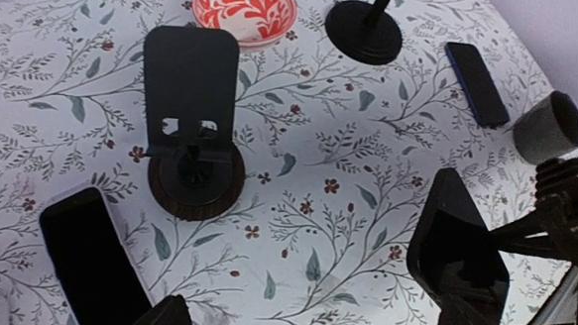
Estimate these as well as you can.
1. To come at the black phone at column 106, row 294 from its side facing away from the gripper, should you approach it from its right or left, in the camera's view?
left
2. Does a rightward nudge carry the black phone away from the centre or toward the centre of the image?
toward the centre
